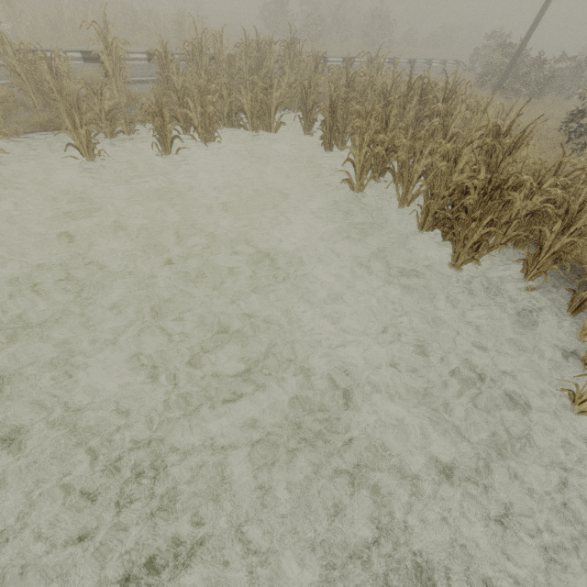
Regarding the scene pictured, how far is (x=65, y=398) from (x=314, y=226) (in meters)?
4.78

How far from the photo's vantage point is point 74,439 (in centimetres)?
300

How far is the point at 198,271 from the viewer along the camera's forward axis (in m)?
4.99

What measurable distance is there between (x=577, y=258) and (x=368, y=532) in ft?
19.6

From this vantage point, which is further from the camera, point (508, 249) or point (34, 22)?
point (34, 22)

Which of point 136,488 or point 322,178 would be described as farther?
point 322,178

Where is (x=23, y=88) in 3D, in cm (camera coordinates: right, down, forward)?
(-668, -507, 725)

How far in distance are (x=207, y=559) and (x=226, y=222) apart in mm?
5255

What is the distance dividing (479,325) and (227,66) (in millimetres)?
10885

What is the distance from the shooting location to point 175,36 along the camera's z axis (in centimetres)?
1914

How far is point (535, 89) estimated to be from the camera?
14875 millimetres

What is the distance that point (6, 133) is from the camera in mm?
6758

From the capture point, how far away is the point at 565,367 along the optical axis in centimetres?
377

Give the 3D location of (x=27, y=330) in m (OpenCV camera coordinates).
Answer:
(-3.50, 0.49, 3.86)

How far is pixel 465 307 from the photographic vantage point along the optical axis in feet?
14.7

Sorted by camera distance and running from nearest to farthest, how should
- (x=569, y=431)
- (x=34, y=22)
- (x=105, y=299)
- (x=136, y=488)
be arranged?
1. (x=136, y=488)
2. (x=569, y=431)
3. (x=105, y=299)
4. (x=34, y=22)

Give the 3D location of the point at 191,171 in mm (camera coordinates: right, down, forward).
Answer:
(-2710, -3245, 7777)

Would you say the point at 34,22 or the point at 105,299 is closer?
the point at 105,299

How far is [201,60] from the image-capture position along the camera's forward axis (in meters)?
9.40

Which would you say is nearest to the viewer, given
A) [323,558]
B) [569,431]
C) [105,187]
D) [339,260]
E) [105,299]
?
[323,558]

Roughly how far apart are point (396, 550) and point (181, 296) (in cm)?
396

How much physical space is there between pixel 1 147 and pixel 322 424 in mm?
9232
